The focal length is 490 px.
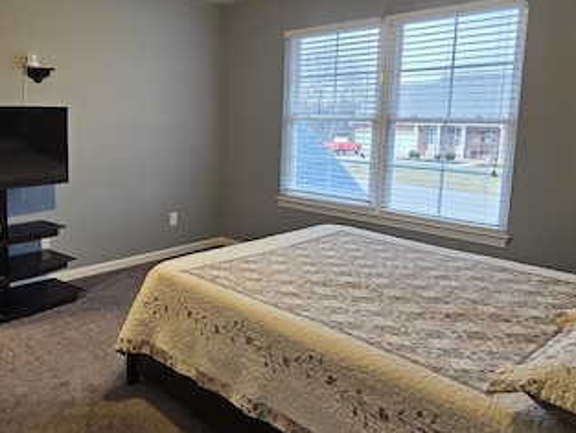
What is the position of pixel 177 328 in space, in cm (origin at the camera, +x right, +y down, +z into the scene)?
(-52, 51, 222)

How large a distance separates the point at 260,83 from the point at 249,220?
1.31m

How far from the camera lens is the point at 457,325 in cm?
199

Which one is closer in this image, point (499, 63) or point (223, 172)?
point (499, 63)

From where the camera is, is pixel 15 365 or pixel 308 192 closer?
pixel 15 365

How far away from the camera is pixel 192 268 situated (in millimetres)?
2376

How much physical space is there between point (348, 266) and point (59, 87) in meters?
2.52

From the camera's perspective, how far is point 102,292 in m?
3.65

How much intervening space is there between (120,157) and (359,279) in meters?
2.50

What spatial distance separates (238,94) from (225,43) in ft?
1.77

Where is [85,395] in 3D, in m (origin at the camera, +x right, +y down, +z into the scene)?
(-1.01, 0.88, 2.33)

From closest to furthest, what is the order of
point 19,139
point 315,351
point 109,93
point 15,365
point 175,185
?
point 315,351 → point 15,365 → point 19,139 → point 109,93 → point 175,185

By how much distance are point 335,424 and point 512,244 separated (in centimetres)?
221

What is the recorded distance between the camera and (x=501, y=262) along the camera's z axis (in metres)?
2.83

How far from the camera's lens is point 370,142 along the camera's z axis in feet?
13.1

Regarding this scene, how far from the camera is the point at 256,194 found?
15.6ft

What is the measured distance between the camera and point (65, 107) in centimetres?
337

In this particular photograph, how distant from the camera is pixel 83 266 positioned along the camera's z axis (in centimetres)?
394

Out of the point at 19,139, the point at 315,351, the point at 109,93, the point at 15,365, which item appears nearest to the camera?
the point at 315,351

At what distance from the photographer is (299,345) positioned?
1.82 meters

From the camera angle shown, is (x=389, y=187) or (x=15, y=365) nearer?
(x=15, y=365)

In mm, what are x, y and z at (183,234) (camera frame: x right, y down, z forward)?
(-1067, 172, 4769)

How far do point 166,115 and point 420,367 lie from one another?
339cm
